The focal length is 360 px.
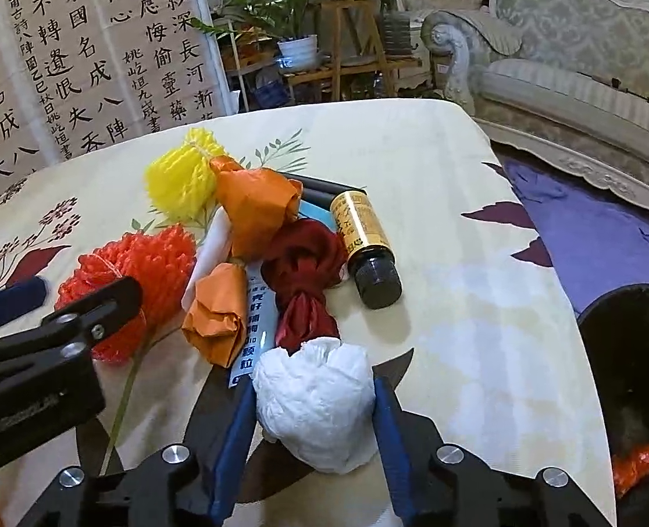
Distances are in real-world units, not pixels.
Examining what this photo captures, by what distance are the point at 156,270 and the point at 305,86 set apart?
1.652 meters

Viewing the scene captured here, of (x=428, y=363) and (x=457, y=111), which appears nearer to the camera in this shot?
(x=428, y=363)

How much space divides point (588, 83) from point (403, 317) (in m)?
1.611

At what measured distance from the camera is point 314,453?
0.328 ft

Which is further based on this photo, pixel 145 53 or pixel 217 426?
pixel 145 53

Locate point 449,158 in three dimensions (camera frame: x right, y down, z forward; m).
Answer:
(0.100, -0.086, 0.267)

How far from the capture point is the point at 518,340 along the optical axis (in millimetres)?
138

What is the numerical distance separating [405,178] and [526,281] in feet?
0.396

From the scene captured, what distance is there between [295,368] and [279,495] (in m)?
0.049

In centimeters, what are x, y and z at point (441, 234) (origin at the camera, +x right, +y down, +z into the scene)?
(6.7, -1.8, 19.7)

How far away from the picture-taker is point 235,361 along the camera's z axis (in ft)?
0.464

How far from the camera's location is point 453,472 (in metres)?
0.065

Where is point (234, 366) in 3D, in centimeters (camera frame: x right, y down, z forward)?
(-3.7, 4.2, 14.0)

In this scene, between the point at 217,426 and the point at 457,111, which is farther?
the point at 457,111

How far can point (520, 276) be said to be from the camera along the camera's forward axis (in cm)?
16.4

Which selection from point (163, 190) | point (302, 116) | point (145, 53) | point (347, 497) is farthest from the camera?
point (145, 53)

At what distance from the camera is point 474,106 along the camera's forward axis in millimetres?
1487

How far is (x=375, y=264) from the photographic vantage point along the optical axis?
161 mm

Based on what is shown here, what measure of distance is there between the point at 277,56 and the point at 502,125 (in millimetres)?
1024

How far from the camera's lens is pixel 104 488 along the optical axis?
58 mm

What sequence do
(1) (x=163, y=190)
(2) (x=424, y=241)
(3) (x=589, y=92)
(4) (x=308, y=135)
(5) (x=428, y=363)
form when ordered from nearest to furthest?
(5) (x=428, y=363), (2) (x=424, y=241), (1) (x=163, y=190), (4) (x=308, y=135), (3) (x=589, y=92)

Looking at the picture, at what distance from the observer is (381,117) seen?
14.03 inches

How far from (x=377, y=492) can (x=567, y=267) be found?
115.4cm
